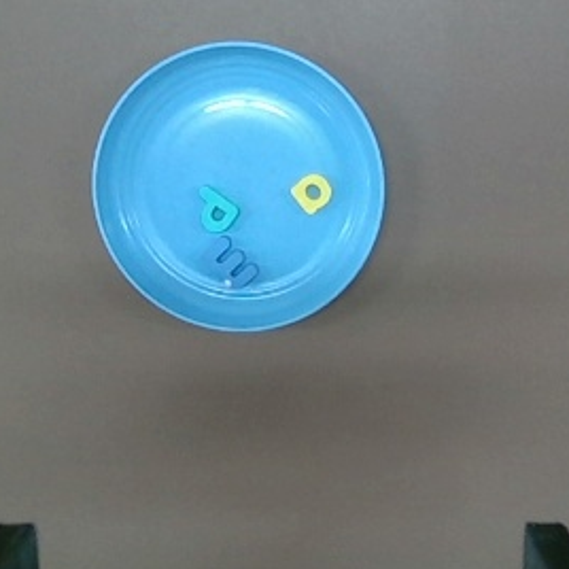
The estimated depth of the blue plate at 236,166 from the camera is 570 mm.
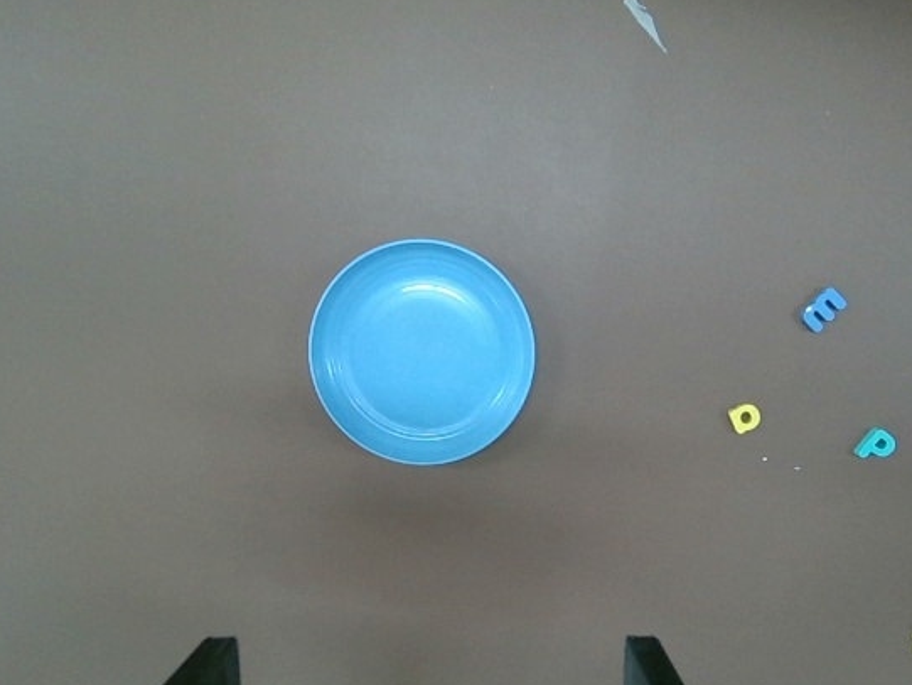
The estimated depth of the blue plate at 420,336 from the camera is 582 mm.
